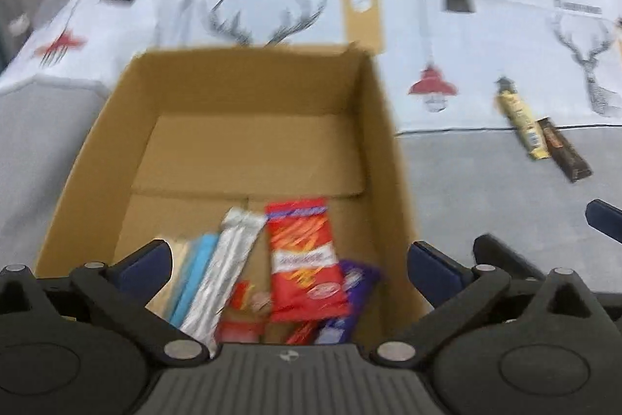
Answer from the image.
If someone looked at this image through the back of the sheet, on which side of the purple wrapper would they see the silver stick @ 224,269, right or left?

right

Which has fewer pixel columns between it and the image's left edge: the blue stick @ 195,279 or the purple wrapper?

the blue stick

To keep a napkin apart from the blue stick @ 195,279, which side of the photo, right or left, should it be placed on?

right

